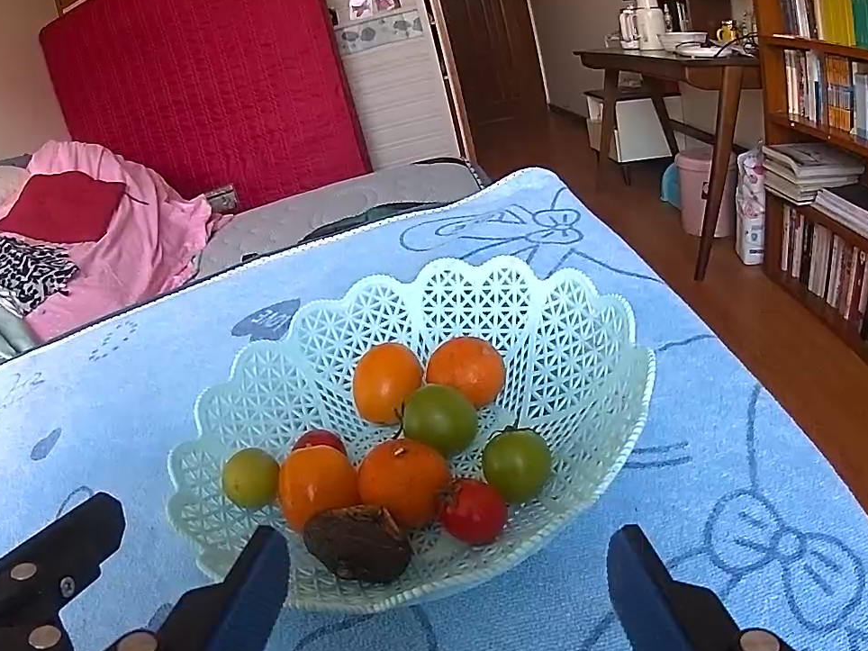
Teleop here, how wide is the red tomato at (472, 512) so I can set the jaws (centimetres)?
2.6
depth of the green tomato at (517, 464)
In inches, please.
8.7
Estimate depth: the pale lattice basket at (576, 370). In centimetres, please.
25.9
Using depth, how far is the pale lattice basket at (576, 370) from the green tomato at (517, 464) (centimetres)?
6.5
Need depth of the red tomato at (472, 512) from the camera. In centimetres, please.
20.9
